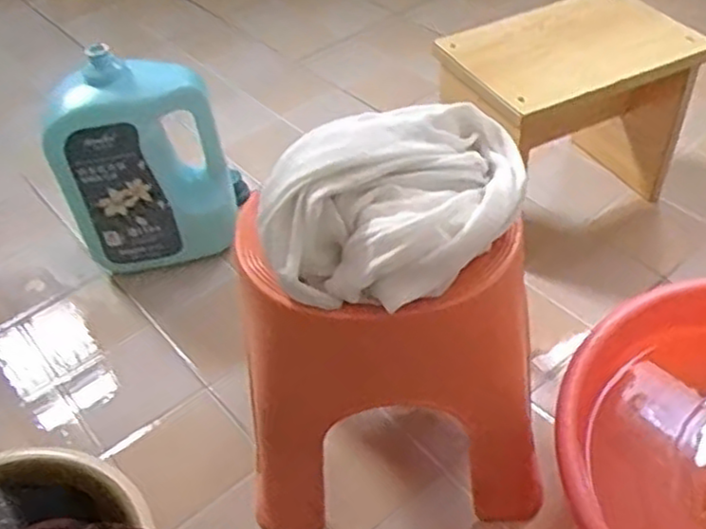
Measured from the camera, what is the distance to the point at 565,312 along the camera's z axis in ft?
3.37

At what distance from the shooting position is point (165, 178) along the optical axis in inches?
41.69

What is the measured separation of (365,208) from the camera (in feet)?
1.98

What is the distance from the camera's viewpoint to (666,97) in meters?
1.09

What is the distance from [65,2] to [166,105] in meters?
1.09

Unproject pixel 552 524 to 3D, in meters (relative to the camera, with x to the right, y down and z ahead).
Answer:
(0.225, 0.294, 0.816)

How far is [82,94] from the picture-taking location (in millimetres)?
993

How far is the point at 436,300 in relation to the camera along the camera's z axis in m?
0.62

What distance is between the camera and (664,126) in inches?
43.81

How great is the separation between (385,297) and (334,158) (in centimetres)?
12.1

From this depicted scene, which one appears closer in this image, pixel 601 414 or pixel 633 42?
pixel 601 414

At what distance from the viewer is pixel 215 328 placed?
3.810ft

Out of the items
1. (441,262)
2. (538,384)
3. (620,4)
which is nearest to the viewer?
(441,262)

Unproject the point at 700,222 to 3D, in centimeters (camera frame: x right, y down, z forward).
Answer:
(56.5, -6.9, 117.5)

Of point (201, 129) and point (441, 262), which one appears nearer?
point (441, 262)

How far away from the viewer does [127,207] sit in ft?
3.37

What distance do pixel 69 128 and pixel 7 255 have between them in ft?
1.09

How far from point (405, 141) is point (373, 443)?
1.381ft

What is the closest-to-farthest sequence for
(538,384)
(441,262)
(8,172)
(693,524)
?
(441,262), (693,524), (538,384), (8,172)

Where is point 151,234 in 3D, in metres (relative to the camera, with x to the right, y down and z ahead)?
(-0.300, -0.045, 1.078)

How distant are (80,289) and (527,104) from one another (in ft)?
2.38

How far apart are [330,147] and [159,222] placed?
542 mm
